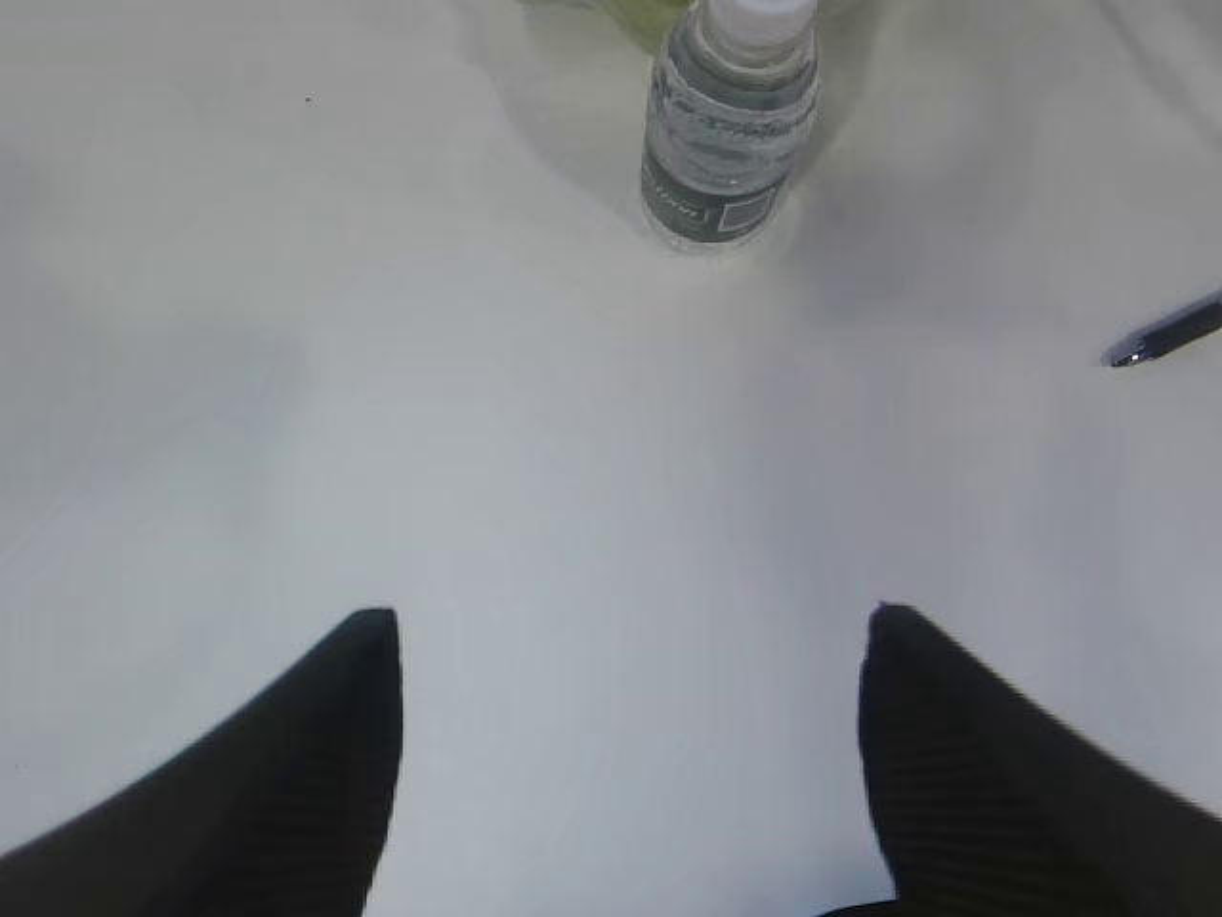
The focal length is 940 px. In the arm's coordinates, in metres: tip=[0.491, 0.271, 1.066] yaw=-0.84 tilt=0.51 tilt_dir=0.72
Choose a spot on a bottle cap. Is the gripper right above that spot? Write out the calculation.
Bottle cap: pixel (770, 29)
Where the gripper would land: (617, 599)
Error right in the image ≈ 0.040 m
Error up in the image ≈ 0.164 m
Image right, in the arm's axes = (cos(yaw), sin(yaw)) = (cos(-0.84), sin(-0.84)) = (0.667, -0.745)
Image up, in the arm's axes = (-sin(yaw), cos(yaw)) = (0.745, 0.667)
Move = error right · image right + error up · image up = 0.040 · (0.667, -0.745) + 0.164 · (0.745, 0.667) = (0.149, 0.080) m
New position = tip + move = (0.491, 0.271) + (0.149, 0.080) = (0.640, 0.351) m
Distance to move = √(0.149² + 0.080²) = 0.169 m
Lined up (within 0.02 m)? 0.169 ≥ 0.02, so no
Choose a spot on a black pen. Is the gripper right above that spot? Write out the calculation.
Black pen: pixel (1135, 352)
Where the gripper would land: (617, 599)
Error right in the image ≈ 0.228 m
Error up in the image ≈ 0.112 m
Image right, in the arm's axes = (cos(yaw), sin(yaw)) = (cos(-0.84), sin(-0.84)) = (0.667, -0.745)
Image up, in the arm's axes = (-sin(yaw), cos(yaw)) = (0.745, 0.667)
Move = error right · image right + error up · image up = 0.228 · (0.667, -0.745) + 0.112 · (0.745, 0.667) = (0.236, -0.095) m
New position = tip + move = (0.491, 0.271) + (0.236, -0.095) = (0.727, 0.176) m
Distance to move = √(0.236² + (-0.095)²) = 0.254 m
Lined up (within 0.02 m)? 0.254 ≥ 0.02, so no
